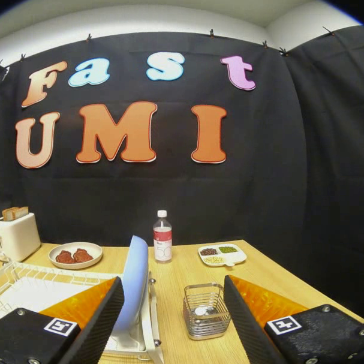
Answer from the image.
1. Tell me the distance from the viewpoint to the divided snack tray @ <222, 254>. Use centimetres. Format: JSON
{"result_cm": 60.2}
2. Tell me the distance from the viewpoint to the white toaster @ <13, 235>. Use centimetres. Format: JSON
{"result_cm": 43.4}
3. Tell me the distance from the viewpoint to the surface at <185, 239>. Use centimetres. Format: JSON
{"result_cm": 83.2}
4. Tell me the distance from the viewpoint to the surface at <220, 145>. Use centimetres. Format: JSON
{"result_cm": 84.7}
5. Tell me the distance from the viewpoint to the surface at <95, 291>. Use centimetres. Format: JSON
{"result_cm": 10.1}
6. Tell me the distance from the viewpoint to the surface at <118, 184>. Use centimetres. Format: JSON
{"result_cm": 79.6}
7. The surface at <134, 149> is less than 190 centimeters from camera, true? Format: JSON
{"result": true}
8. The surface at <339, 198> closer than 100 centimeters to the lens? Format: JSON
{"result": true}
